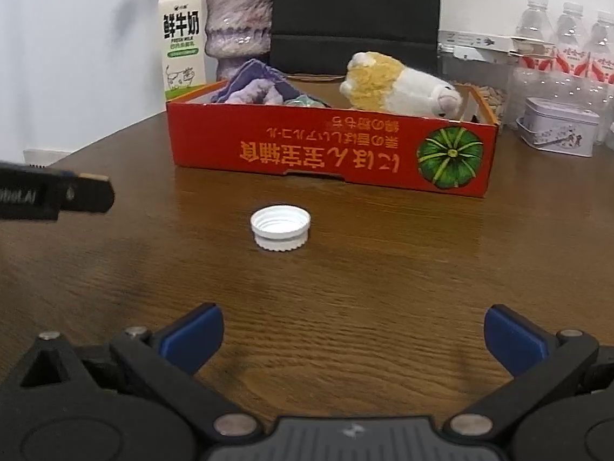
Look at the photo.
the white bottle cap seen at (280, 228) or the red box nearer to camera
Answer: the white bottle cap
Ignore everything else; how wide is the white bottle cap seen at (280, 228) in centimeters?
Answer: That'd be about 3.9 cm.
